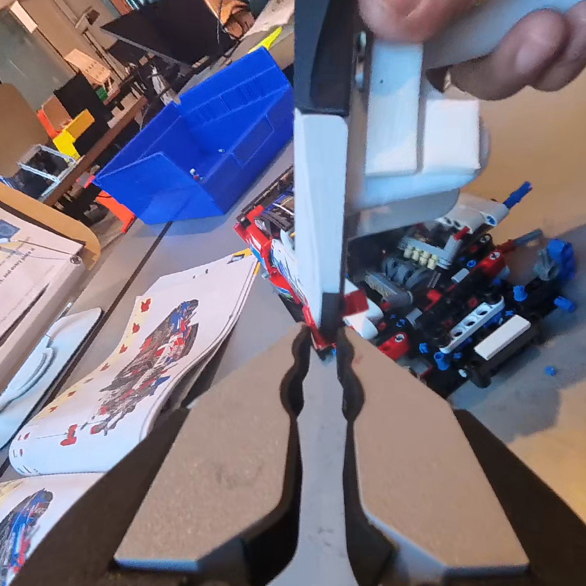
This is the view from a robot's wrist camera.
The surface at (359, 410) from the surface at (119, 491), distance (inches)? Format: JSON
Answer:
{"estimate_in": 2.0}
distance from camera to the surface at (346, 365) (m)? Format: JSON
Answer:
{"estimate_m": 0.109}
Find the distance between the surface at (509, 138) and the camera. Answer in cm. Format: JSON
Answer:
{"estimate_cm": 32.8}
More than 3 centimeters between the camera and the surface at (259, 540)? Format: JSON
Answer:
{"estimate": true}
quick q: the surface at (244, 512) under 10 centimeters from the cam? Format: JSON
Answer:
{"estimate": true}
